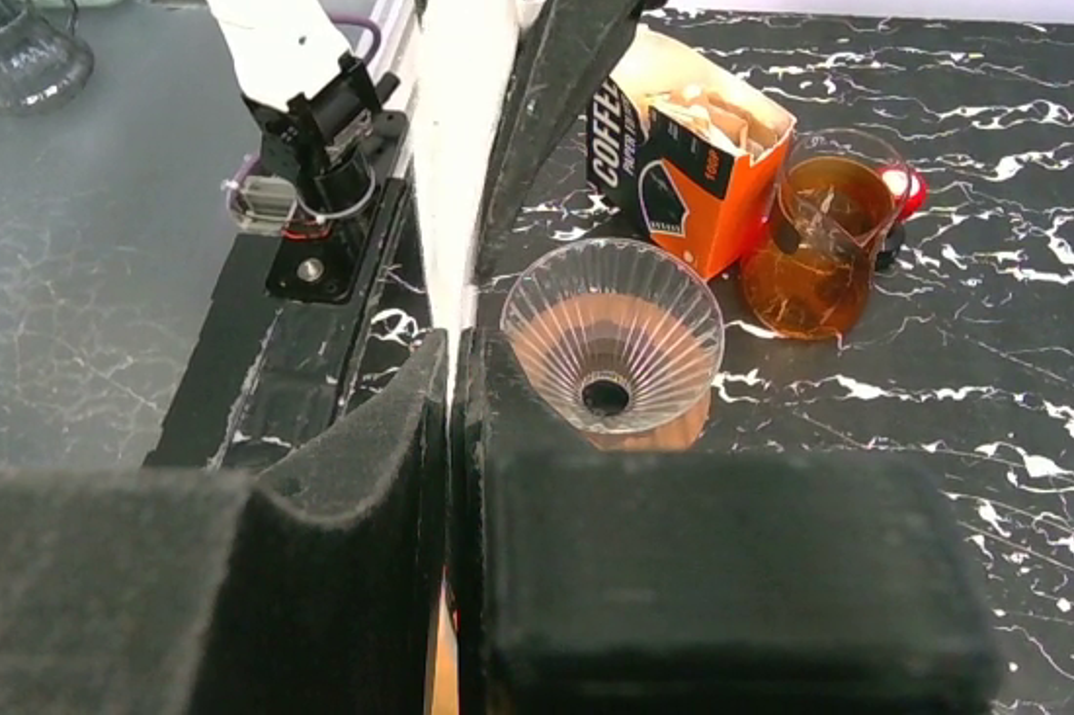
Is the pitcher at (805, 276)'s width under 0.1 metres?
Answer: yep
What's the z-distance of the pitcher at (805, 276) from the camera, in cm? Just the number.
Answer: 48.7
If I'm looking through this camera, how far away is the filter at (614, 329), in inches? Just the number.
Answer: 15.0
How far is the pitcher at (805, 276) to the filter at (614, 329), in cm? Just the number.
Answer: 17.5
